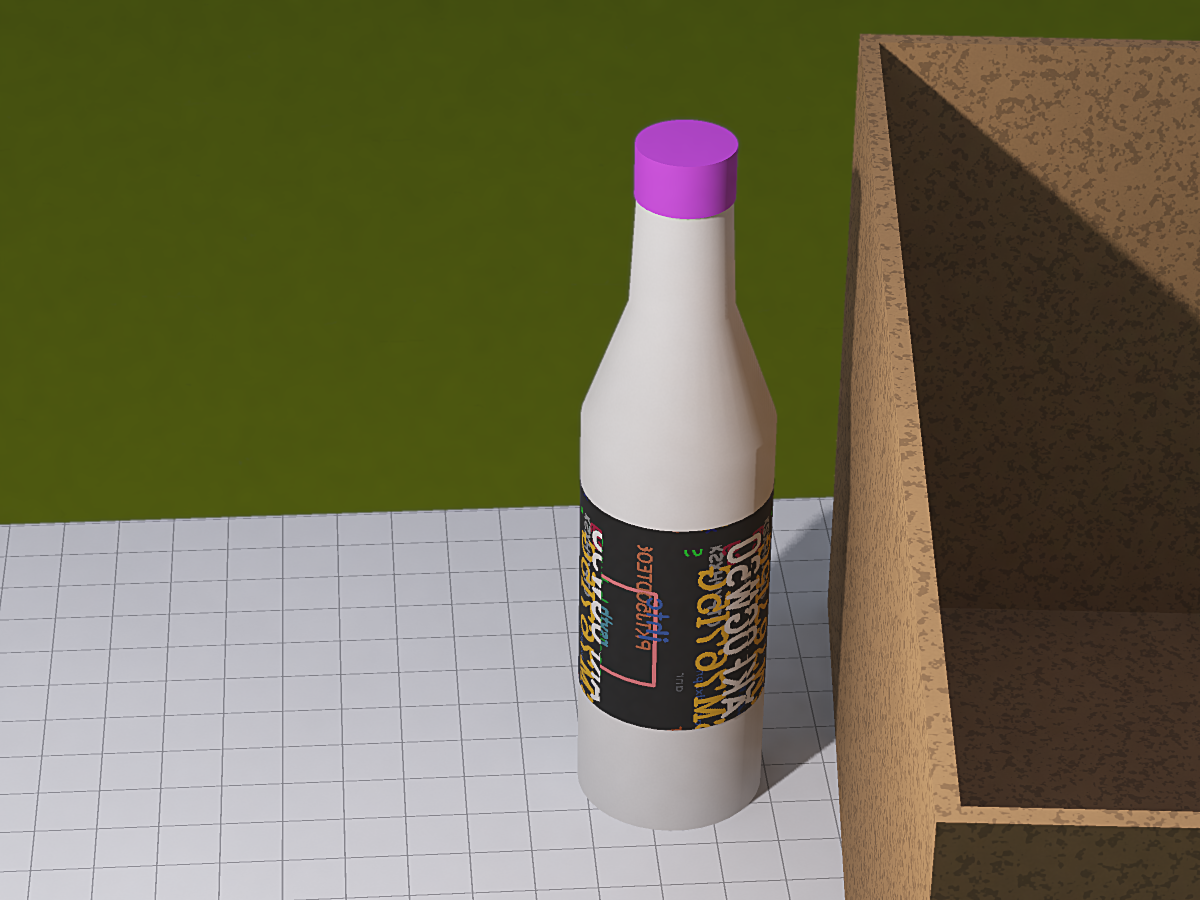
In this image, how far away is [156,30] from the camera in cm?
356.2

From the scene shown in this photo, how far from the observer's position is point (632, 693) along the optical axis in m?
1.067

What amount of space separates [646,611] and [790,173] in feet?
7.503

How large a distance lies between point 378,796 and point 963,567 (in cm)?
22.5

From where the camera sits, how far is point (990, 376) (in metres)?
1.143

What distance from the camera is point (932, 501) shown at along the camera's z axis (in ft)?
3.841

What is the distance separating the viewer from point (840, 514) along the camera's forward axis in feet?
3.719

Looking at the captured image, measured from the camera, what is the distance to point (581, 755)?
1103mm

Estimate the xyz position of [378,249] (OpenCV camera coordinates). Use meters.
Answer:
(-0.206, -0.186, 3.169)

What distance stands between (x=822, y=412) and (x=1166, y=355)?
1796 mm

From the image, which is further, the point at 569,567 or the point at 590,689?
the point at 569,567

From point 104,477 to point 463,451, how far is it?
30.0 centimetres

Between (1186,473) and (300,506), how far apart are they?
1.697 m

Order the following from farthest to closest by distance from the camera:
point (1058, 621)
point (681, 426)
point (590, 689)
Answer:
point (1058, 621) → point (590, 689) → point (681, 426)

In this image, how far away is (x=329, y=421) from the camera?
2912 millimetres

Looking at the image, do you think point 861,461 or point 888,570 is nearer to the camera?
point 888,570

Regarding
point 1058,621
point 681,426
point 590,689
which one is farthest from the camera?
point 1058,621

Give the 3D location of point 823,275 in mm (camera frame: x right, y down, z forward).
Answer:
(205, -160, 3137)

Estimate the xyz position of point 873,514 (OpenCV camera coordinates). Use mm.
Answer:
(78, 18, 971)

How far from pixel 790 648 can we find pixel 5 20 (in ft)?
8.368

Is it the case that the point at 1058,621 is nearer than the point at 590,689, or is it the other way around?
the point at 590,689

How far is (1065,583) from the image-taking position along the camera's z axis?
1188mm

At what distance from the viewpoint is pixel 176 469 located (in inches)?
112.00
